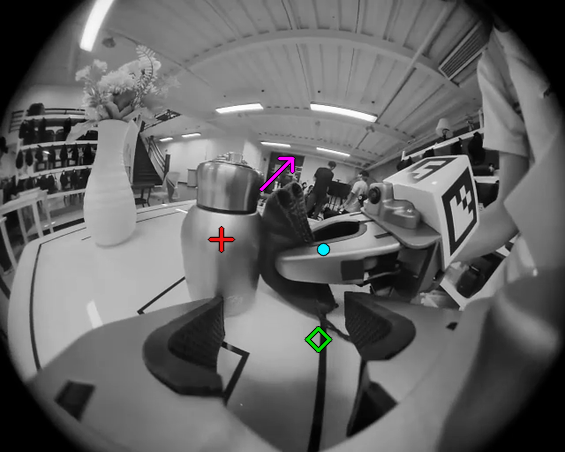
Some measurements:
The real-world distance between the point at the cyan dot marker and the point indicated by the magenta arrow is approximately 510.9 cm.
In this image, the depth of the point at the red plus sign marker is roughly 8.5 cm.
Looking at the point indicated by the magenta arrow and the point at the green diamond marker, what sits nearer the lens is the point at the green diamond marker.
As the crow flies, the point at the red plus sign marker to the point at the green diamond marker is 12.9 cm.
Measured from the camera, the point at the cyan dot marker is 11.4 cm away.
